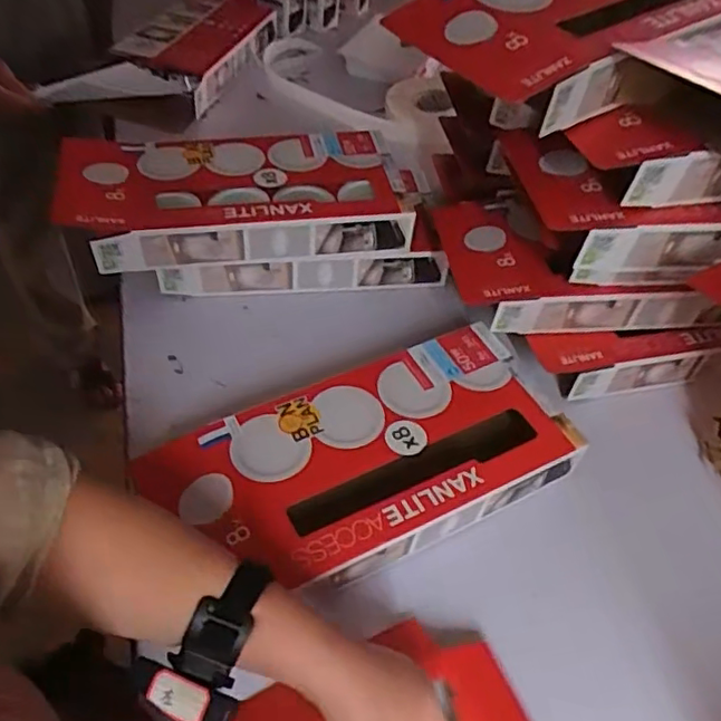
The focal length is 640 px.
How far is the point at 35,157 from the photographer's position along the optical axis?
1.171 metres

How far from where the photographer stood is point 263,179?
78.8 cm

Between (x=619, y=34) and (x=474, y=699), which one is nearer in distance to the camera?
(x=474, y=699)

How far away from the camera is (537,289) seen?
2.233ft

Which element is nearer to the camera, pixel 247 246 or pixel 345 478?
pixel 345 478

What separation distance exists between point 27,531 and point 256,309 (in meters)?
0.506

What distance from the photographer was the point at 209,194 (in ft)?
2.506

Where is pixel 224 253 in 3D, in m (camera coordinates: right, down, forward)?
(-0.157, -0.124, 0.746)

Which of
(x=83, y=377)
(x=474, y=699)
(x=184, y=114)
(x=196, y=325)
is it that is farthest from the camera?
(x=83, y=377)

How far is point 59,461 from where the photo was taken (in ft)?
1.282

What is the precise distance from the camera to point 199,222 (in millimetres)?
721

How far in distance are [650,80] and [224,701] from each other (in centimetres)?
58.3

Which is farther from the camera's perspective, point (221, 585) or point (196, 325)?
point (196, 325)

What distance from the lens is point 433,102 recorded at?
3.848 ft

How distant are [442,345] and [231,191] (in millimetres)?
316

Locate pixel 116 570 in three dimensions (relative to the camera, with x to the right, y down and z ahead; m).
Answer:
(-0.148, 0.128, 0.390)

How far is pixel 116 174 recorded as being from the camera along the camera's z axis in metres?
0.774

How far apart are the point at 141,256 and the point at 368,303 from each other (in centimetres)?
28.7

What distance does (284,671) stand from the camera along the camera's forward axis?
15.84 inches

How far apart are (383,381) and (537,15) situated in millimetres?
366

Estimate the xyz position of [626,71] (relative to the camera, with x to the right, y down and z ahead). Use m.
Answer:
(0.223, -0.242, 0.539)

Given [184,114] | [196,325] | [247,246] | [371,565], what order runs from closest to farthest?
[371,565] < [247,246] < [196,325] < [184,114]

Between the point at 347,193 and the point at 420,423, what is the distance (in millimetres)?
322
